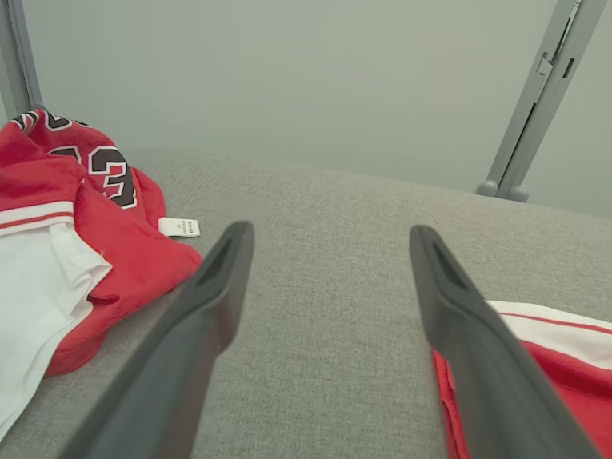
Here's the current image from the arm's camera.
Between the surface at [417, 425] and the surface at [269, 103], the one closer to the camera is the surface at [417, 425].
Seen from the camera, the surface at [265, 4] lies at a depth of 674mm.
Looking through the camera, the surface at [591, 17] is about 616mm away.
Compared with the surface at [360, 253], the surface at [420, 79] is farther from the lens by 387mm.
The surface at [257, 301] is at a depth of 272mm.
